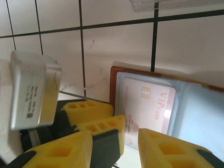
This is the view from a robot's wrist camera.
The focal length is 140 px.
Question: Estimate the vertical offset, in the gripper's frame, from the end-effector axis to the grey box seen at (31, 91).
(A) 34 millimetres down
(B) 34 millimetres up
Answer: (B)

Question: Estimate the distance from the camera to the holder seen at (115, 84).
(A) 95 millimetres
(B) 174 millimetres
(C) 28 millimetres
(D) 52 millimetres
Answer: (B)

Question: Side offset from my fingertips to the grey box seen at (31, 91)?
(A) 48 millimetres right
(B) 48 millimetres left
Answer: (B)

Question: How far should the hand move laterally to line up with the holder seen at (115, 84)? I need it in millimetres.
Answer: 2 millimetres right

